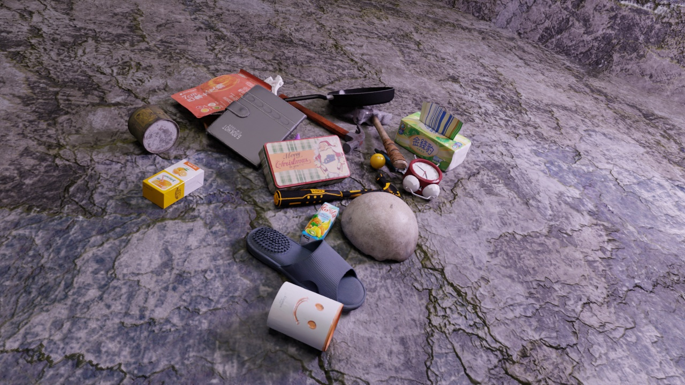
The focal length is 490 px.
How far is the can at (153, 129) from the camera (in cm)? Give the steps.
Opposite edges: (135, 110), (172, 147)
Physical size across the line of sight: about 12.0 cm
Size in the image = sqrt((172 - 135)^2 + (147 - 110)^2) = 52 px
Depth = focal length * physical size / size in the image = 490 * 12.0 / 52 = 113.1 cm
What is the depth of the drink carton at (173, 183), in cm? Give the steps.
Opposite edges: (146, 198), (199, 167)
Physical size across the line of sight: about 12.8 cm
Size in the image = sqrt((199 - 146)^2 + (198 - 167)^2) = 61 px
Depth = focal length * physical size / size in the image = 490 * 12.8 / 61 = 102.8 cm
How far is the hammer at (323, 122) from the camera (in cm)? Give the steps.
Opposite edges: (292, 101), (350, 153)
Physical size across the line of sight: about 22.2 cm
Size in the image = sqrt((350 - 292)^2 + (153 - 101)^2) = 78 px
Depth = focal length * physical size / size in the image = 490 * 22.2 / 78 = 139.5 cm
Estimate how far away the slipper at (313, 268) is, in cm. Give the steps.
Opposite edges: (248, 234), (365, 299)
Physical size across the line of sight: about 25.3 cm
Size in the image = sqrt((365 - 248)^2 + (299 - 234)^2) = 134 px
Depth = focal length * physical size / size in the image = 490 * 25.3 / 134 = 92.5 cm
